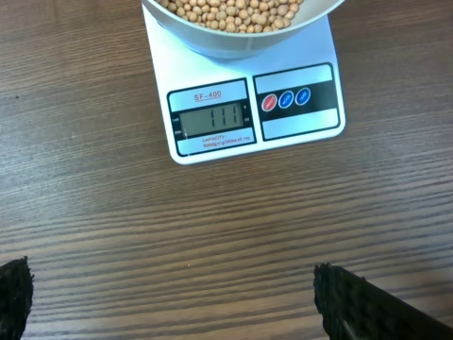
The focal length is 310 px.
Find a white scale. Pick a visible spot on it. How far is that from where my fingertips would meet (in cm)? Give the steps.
Where the fingertips would meet: at (178, 279), depth ≈ 9.5 cm
White scale: at (259, 103), depth ≈ 25.6 cm
Forward = object depth − fingertip depth = 25.6 − 9.5 = 16.1 cm
Right of the fingertips ≈ 6.6 cm
Down from the fingertips ≈ -9.0 cm
Total distance = √(forward² + right² + down²) = √(16.1² + 6.6² + (-9.0)²) = 19.6 cm
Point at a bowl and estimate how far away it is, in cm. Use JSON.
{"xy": [216, 43], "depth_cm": 19.2}
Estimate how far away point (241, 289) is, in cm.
27.0
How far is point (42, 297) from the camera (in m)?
0.272
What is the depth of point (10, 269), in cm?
8.4
